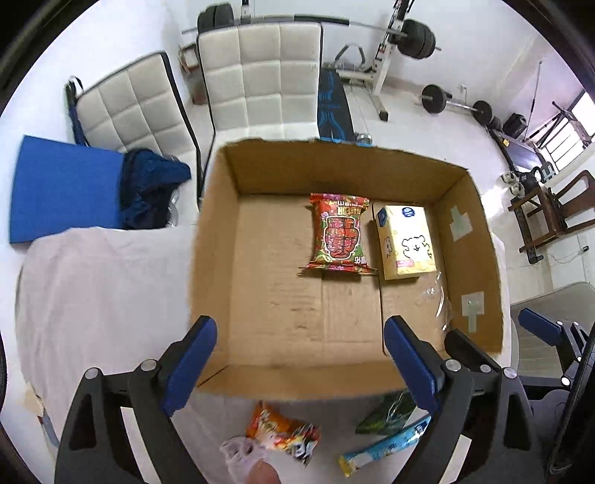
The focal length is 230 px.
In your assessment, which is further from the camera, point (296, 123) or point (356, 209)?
point (296, 123)

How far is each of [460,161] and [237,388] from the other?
1.838 meters

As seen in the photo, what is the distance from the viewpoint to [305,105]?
2.217 ft

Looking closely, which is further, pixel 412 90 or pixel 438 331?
pixel 412 90

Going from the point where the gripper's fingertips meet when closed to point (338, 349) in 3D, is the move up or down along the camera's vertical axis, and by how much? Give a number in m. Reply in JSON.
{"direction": "down", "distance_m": 0.083}

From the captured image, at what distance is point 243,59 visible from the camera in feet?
1.607

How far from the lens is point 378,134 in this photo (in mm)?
1263

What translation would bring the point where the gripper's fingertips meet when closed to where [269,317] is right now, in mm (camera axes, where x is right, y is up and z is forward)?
(-36, -43, 136)

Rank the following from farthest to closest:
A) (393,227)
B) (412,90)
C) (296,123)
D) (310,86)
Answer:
(412,90), (296,123), (310,86), (393,227)

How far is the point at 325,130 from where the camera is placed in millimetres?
1076

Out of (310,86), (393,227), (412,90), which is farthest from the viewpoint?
(412,90)

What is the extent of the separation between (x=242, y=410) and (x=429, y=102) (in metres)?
2.146

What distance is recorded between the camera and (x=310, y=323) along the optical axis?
26.7 centimetres

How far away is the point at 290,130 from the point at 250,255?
0.637 metres

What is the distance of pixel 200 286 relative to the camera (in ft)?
0.616

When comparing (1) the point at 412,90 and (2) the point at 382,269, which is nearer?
(2) the point at 382,269

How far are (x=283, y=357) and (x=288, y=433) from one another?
0.098m

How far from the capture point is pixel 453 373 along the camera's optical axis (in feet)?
0.199

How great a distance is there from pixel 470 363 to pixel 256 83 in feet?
2.665

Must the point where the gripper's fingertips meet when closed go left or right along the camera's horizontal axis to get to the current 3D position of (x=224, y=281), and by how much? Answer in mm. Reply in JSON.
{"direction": "left", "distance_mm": 86}

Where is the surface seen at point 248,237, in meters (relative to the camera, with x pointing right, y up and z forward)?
(-0.067, 0.019, 0.293)

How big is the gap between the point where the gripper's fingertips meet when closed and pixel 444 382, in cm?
8.9

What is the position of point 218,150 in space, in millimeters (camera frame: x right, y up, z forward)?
(-89, 110, 219)

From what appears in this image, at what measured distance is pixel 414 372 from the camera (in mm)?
74

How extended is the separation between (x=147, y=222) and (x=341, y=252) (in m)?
0.596

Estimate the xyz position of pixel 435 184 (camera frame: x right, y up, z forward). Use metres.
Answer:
(0.193, 0.096, 0.275)

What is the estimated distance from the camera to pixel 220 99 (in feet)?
1.977
